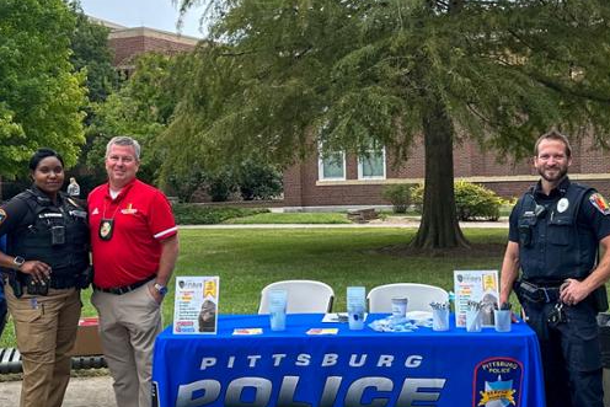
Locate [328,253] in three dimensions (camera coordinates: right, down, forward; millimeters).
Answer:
(503, 1053, 19522)

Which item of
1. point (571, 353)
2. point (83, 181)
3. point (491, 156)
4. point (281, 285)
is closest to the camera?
point (571, 353)

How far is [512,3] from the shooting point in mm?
17028

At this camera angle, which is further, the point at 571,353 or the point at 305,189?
the point at 305,189

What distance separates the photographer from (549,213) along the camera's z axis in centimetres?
502

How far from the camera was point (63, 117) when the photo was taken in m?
28.2

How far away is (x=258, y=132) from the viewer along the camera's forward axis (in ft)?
53.9

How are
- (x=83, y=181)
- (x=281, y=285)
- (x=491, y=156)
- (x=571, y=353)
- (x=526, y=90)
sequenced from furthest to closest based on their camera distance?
(x=83, y=181) → (x=491, y=156) → (x=526, y=90) → (x=281, y=285) → (x=571, y=353)

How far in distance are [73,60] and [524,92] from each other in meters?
41.3

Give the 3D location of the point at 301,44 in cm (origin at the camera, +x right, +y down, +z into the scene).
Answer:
(-5, -271, 1610)

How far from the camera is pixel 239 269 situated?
1693cm

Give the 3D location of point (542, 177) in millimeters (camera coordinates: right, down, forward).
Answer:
(1284, -139, 5032)

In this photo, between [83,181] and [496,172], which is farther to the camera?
[83,181]

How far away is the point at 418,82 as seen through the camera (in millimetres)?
14921

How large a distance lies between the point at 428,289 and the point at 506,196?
3362 centimetres

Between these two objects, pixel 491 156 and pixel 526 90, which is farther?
pixel 491 156

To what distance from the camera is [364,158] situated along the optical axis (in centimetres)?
1580

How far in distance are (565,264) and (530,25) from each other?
12260mm

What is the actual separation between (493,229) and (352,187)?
630 inches

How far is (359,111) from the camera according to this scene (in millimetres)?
14039

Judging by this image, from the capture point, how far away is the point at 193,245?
76.1 feet

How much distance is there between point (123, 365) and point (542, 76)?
1281 centimetres

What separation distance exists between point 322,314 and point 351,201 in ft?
119
